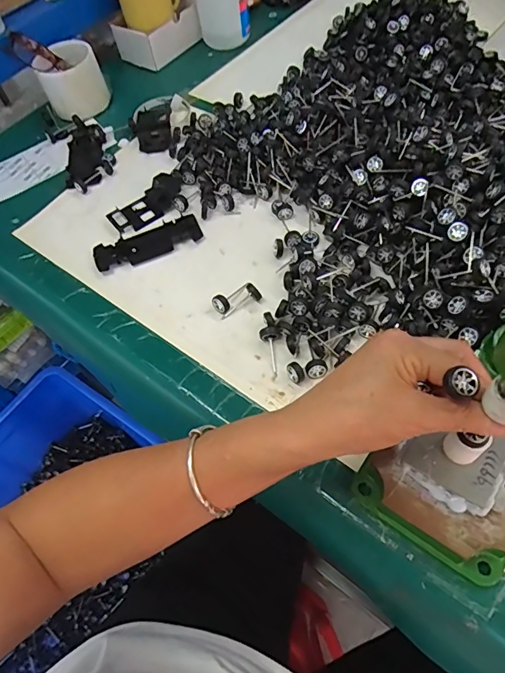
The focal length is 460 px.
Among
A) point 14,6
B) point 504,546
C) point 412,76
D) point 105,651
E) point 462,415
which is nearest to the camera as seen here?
point 462,415

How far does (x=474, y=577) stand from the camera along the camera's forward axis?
1.072ft

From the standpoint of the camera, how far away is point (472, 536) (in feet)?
1.046

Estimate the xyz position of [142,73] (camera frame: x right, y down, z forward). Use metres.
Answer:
(-0.180, -0.430, 0.747)

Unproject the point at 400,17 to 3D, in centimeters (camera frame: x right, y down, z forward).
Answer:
(20.9, -45.2, 64.7)

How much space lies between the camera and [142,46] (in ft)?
2.342

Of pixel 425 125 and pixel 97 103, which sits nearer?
pixel 425 125

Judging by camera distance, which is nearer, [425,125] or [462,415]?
[462,415]

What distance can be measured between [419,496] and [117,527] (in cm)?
21.3

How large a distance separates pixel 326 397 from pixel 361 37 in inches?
24.35

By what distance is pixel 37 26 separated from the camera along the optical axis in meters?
0.655

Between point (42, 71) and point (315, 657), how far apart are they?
86.4cm

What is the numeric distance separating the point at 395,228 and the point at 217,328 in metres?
0.211

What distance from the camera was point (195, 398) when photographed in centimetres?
43.4

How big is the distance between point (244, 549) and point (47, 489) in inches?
11.49

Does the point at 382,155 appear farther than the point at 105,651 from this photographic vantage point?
Yes

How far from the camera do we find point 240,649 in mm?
434

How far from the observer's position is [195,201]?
1.833 ft

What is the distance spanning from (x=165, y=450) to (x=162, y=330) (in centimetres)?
19.0

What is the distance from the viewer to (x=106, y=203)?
1.881ft

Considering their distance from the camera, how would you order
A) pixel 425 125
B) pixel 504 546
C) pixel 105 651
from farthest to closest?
pixel 425 125
pixel 105 651
pixel 504 546

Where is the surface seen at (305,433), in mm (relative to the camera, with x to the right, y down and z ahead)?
(32, 59, 276)

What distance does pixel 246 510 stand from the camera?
53.5cm
